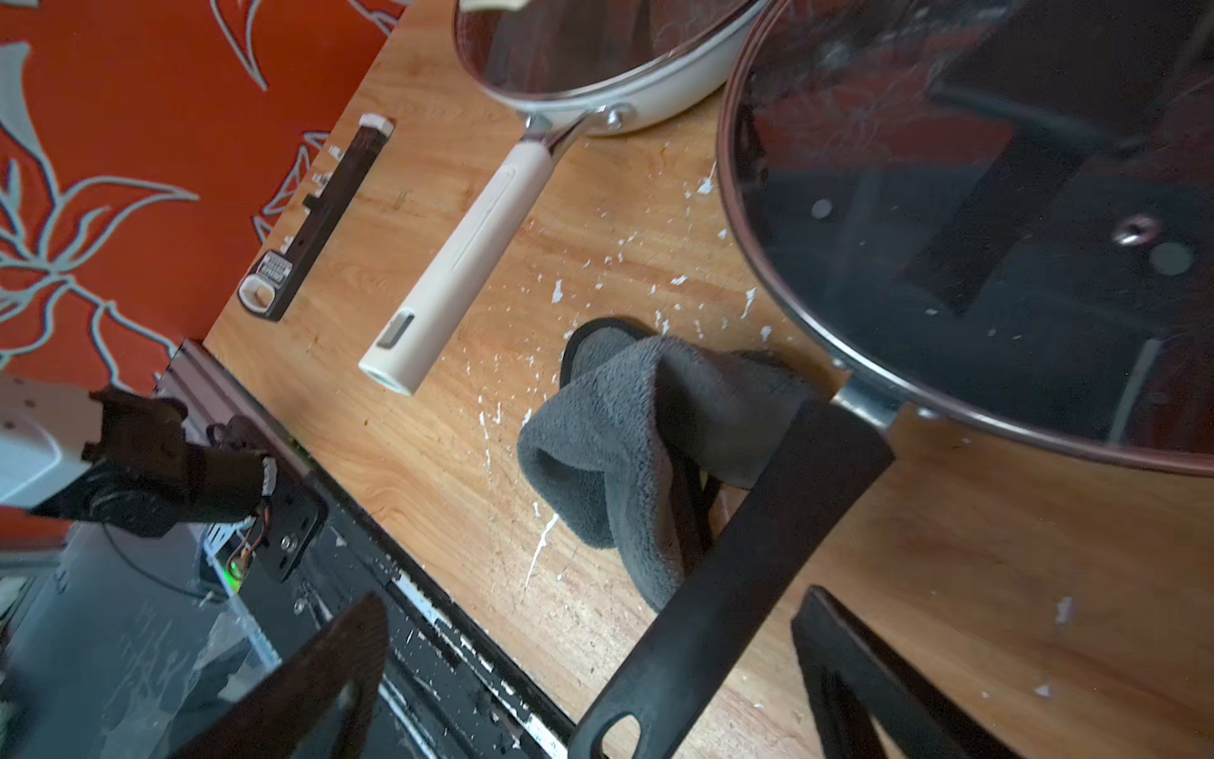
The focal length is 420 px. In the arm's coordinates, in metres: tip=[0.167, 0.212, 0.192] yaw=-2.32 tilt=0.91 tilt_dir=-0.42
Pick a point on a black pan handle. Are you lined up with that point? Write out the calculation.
Black pan handle: at (735, 579)
Spot straight below the gripper: (672, 590)
Gap right in the image ≈ 0.023 m
Gap up in the image ≈ 0.004 m
Image right, in the arm's axes = (cos(yaw), sin(yaw)) = (cos(-2.32), sin(-2.32)) = (-0.681, -0.732)
Image up, in the arm's axes = (-sin(yaw), cos(yaw)) = (0.732, -0.681)
Move = gap right · image right + gap up · image up = 0.023 · (-0.681, -0.732) + 0.004 · (0.732, -0.681) = (-0.013, -0.020) m
Goal = tip + move = (0.167, 0.212) + (-0.013, -0.020) = (0.154, 0.192) m
Distance to move = √((-0.013)² + (-0.020)²) = 0.024 m
Lined up (within 0.02 m)? 0.024 ≥ 0.02, so no
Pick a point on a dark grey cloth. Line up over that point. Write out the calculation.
Dark grey cloth: at (630, 427)
Spot straight below the gripper: (672, 590)
Gap right in the image ≈ -0.013 m
Gap up in the image ≈ 0.058 m
Image right, in the arm's axes = (cos(yaw), sin(yaw)) = (cos(-2.32), sin(-2.32)) = (-0.681, -0.732)
Image up, in the arm's axes = (-sin(yaw), cos(yaw)) = (0.732, -0.681)
Move = gap right · image right + gap up · image up = -0.013 · (-0.681, -0.732) + 0.058 · (0.732, -0.681) = (0.051, -0.030) m
Goal = tip + move = (0.167, 0.212) + (0.051, -0.030) = (0.218, 0.182) m
Distance to move = √(0.051² + (-0.030)²) = 0.059 m
Lined up already (within 0.02 m)? 0.059 ≥ 0.02, so no
